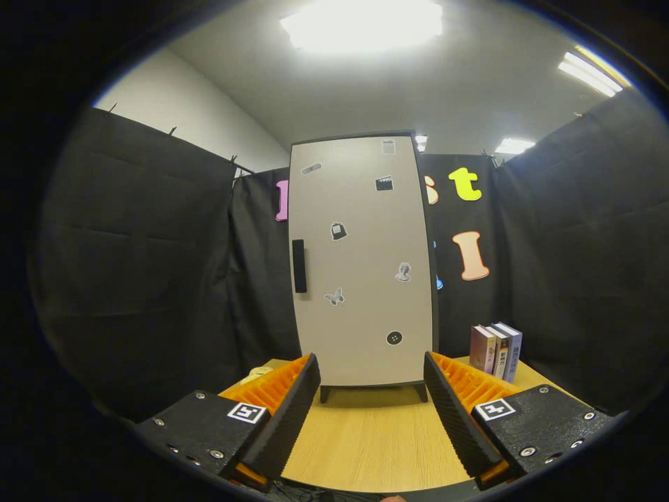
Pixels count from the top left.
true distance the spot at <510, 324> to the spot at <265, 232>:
158 cm
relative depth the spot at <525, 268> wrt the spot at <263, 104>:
-87 cm
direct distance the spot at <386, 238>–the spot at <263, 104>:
232 cm
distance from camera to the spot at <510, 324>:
96 cm
